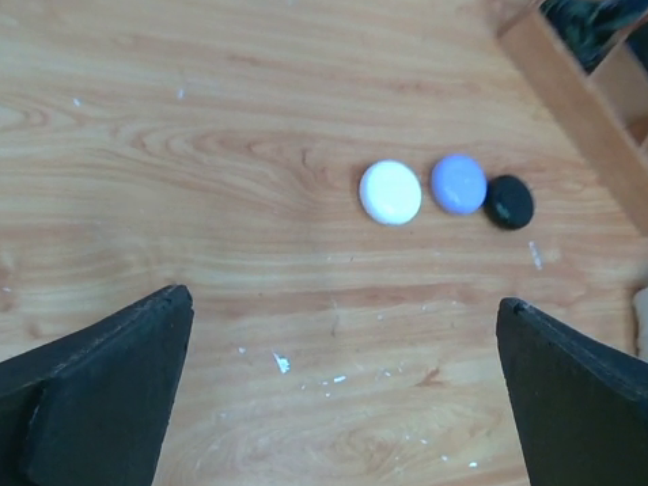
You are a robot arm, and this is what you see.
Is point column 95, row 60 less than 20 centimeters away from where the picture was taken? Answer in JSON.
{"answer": false}
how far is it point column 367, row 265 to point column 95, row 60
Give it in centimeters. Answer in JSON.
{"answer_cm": 22.6}
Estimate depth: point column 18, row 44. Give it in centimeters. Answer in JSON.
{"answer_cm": 32.2}
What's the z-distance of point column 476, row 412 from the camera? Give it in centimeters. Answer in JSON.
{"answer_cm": 39.8}
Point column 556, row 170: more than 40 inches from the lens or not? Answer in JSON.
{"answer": false}
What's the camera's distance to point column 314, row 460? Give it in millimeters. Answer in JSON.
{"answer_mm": 339}
